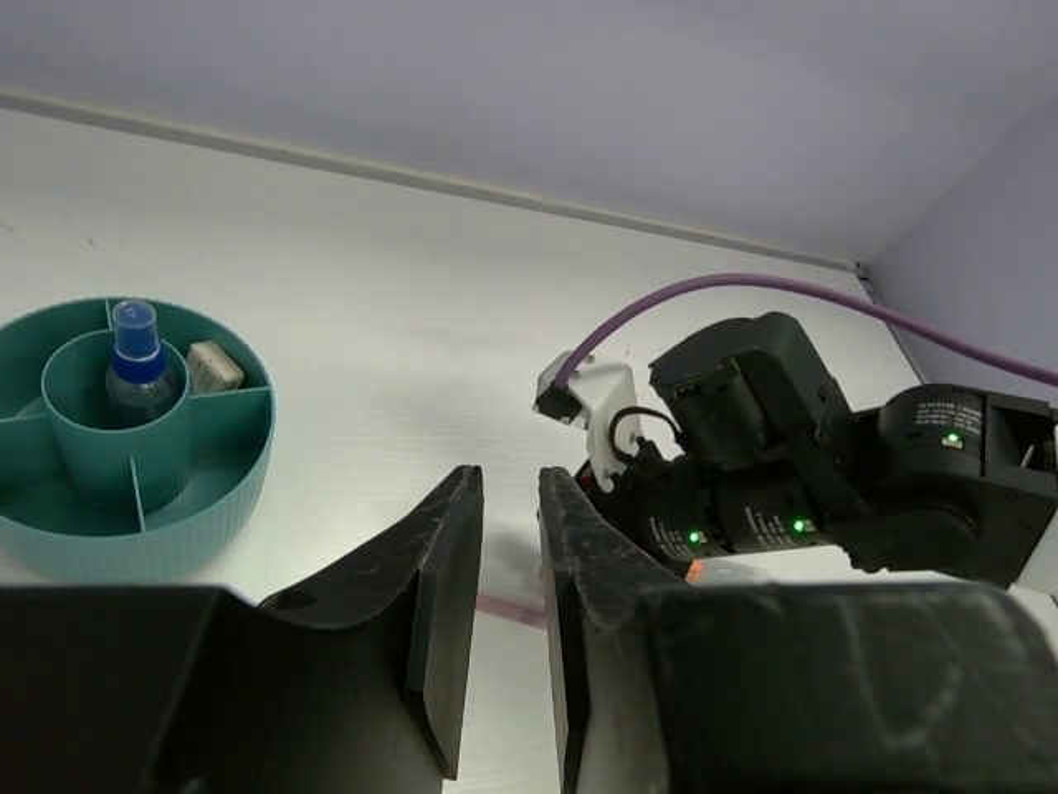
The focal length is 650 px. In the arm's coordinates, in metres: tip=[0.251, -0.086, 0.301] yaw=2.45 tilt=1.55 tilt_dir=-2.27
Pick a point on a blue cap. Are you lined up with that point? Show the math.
Blue cap: at (138, 356)
Going straight down, the gripper lands at: (336, 727)
Error right in the picture ≈ -0.131 m
Error up in the picture ≈ 0.121 m
Picture right, in the arm's axes = (cos(yaw), sin(yaw)) = (cos(2.45), sin(2.45)) = (-0.770, 0.638)
Picture up, in the arm's axes = (-sin(yaw), cos(yaw)) = (-0.638, -0.770)
Move = error right × picture right + error up × picture up = -0.131 × (-0.770, 0.638) + 0.121 × (-0.638, -0.770) = (0.024, -0.177) m
New position = tip + move = (0.251, -0.086) + (0.024, -0.177) = (0.275, -0.263) m
Length of the move = √(0.024² + (-0.177)²) = 0.179 m
Lined up (within 0.02 m)? 0.179 ≥ 0.02, so no
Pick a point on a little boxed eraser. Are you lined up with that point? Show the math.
Little boxed eraser: at (215, 373)
Going straight down, the gripper lands at: (336, 727)
Error right in the picture ≈ -0.108 m
Error up in the picture ≈ 0.160 m
Picture right, in the arm's axes = (cos(yaw), sin(yaw)) = (cos(2.45), sin(2.45)) = (-0.770, 0.638)
Picture up, in the arm's axes = (-sin(yaw), cos(yaw)) = (-0.638, -0.770)
Move = error right × picture right + error up × picture up = -0.108 × (-0.770, 0.638) + 0.160 × (-0.638, -0.770) = (-0.019, -0.192) m
New position = tip + move = (0.251, -0.086) + (-0.019, -0.192) = (0.232, -0.278) m
Length of the move = √((-0.019)² + (-0.192)²) = 0.193 m
Lined up (within 0.02 m)? 0.193 ≥ 0.02, so no
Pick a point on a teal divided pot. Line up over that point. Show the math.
Teal divided pot: at (101, 503)
Going straight down, the gripper lands at: (336, 727)
Error right in the picture ≈ -0.147 m
Error up in the picture ≈ 0.091 m
Picture right, in the arm's axes = (cos(yaw), sin(yaw)) = (cos(2.45), sin(2.45)) = (-0.770, 0.638)
Picture up, in the arm's axes = (-sin(yaw), cos(yaw)) = (-0.638, -0.770)
Move = error right × picture right + error up × picture up = -0.147 × (-0.770, 0.638) + 0.091 × (-0.638, -0.770) = (0.055, -0.164) m
New position = tip + move = (0.251, -0.086) + (0.055, -0.164) = (0.306, -0.250) m
Length of the move = √(0.055² + (-0.164)²) = 0.173 m
Already lined up (within 0.02 m)? 0.173 ≥ 0.02, so no
